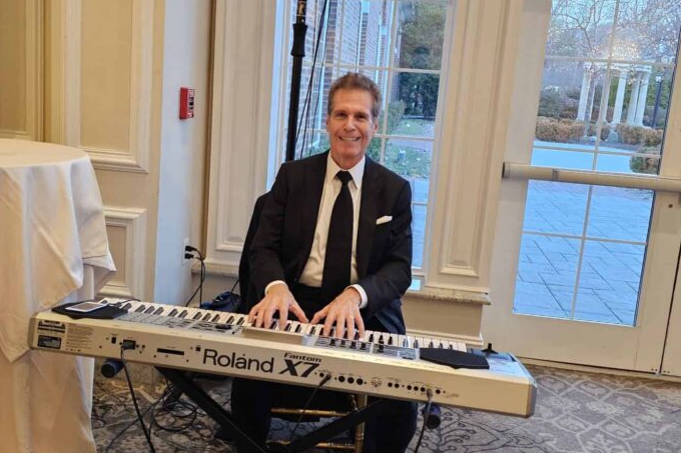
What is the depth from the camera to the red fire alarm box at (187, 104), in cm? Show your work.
Edge pixels: (187, 87), (186, 120)
Real size parallel to the image plane ≈ 14.3 cm
Size in pixels = √((187 − 186)² + (120 − 87)²) = 33 px
Focal length ≈ 670 px
Depth = focal length × real size / size in pixels = 670 × 14.3 / 33 = 290.3 cm
